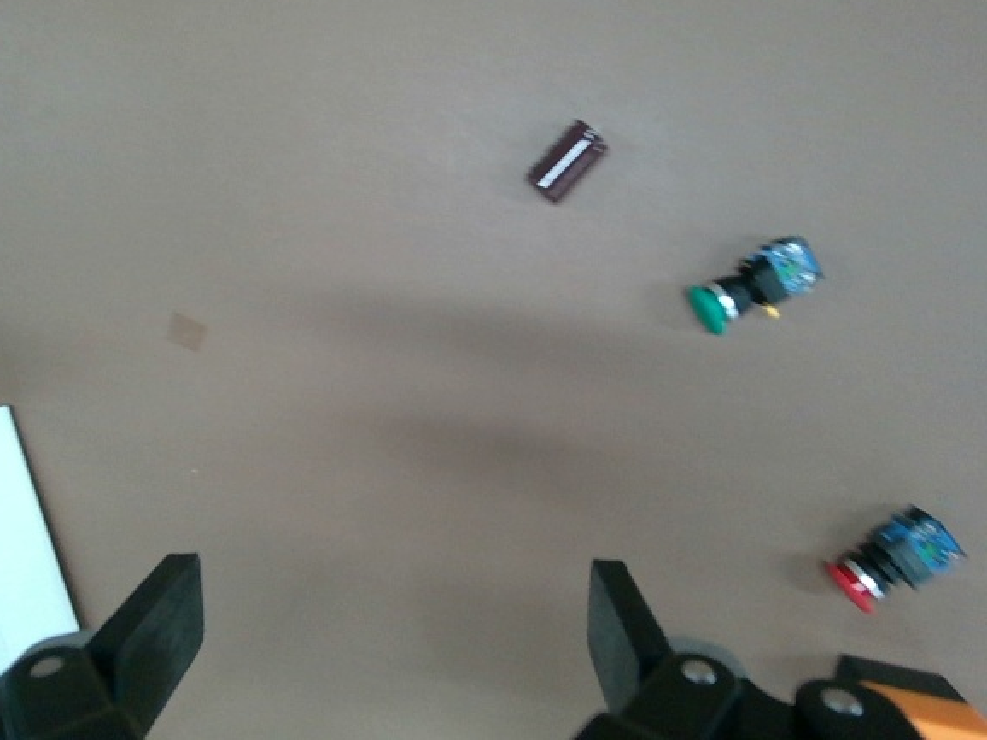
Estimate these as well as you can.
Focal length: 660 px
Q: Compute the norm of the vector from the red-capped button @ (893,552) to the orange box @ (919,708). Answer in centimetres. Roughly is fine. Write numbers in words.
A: Eleven centimetres
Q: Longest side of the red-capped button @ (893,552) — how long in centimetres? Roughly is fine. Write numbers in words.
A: Eight centimetres
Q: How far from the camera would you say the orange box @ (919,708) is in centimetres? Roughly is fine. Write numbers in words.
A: Forty-five centimetres
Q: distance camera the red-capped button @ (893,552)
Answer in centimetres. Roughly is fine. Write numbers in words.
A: Forty-five centimetres
